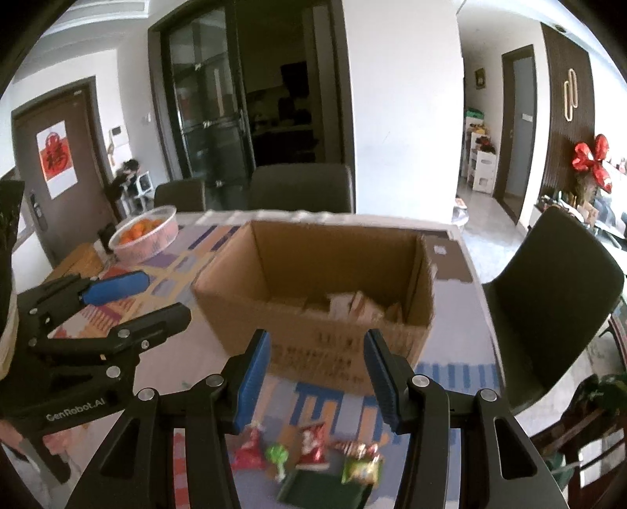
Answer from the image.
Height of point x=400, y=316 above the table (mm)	38
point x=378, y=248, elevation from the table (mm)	126
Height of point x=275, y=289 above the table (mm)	25
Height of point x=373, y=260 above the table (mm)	106
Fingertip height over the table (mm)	183
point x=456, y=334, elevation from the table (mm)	0
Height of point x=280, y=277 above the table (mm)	54
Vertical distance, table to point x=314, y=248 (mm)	116
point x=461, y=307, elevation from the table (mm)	0
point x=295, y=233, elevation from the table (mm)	137
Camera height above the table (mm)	291
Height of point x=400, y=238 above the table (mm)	143
